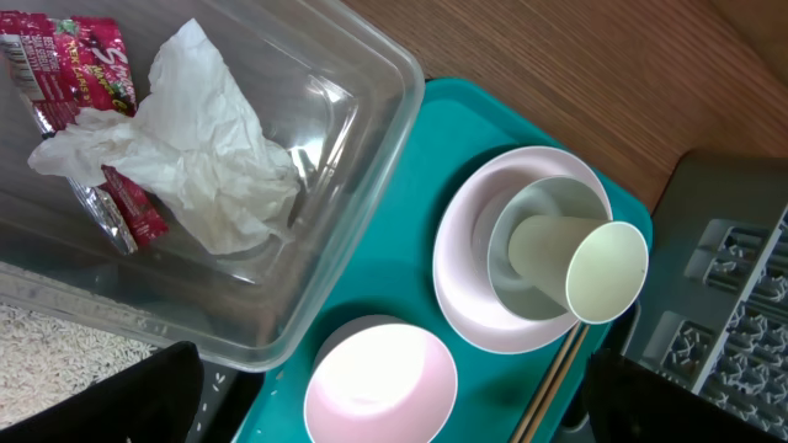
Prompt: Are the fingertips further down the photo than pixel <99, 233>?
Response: yes

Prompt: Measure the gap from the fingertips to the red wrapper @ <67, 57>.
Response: around 248 millimetres

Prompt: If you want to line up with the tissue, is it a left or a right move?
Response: left

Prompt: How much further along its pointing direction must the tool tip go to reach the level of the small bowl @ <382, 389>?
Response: around 172 millimetres

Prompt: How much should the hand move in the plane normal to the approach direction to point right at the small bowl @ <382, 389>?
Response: 11 millimetres left / 205 millimetres down

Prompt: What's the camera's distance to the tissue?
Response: around 240 millimetres

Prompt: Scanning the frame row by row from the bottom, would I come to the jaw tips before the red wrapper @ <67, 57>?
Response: yes

